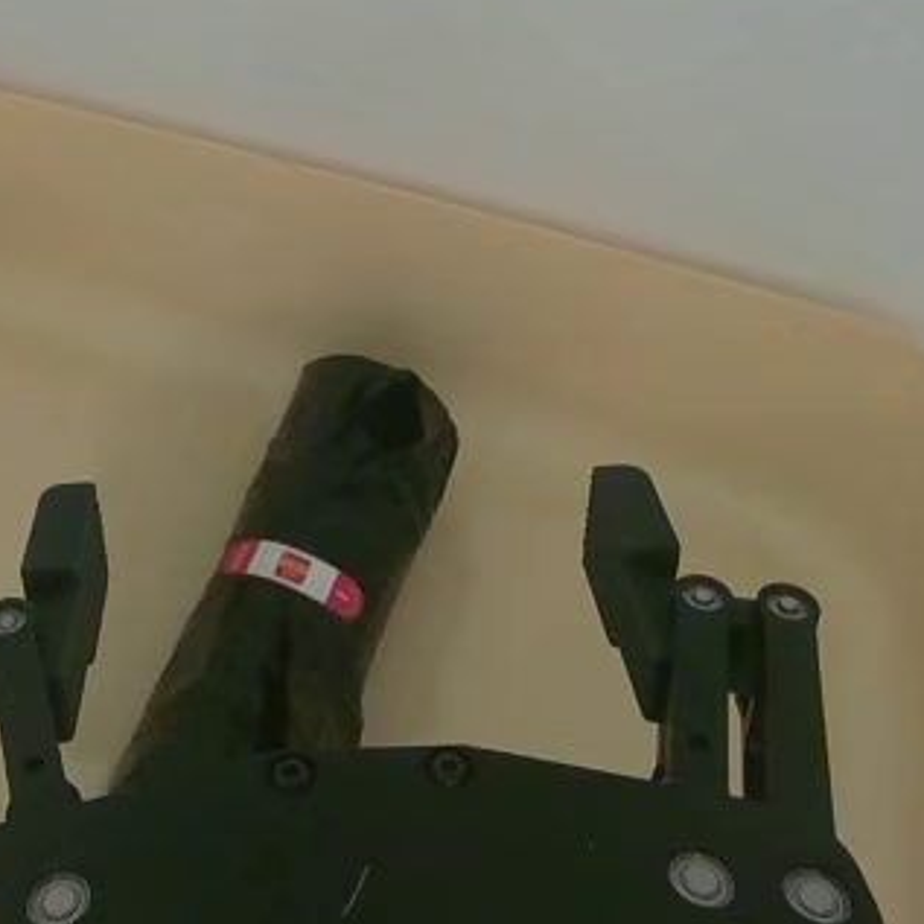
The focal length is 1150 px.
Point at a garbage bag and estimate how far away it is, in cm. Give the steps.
Pixel: (310, 575)
Opposite edges: (221, 559), (380, 633)
Size in the image = √((380 - 221)² + (633 - 559)²) = 175 px
True size ≈ 4.3 cm
Depth = focal length × true size / size in the image = 1150 × 4.3 / 175 = 28.3 cm
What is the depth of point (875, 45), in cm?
24.3
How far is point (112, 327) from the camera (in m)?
0.372
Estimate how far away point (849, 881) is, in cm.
10.1
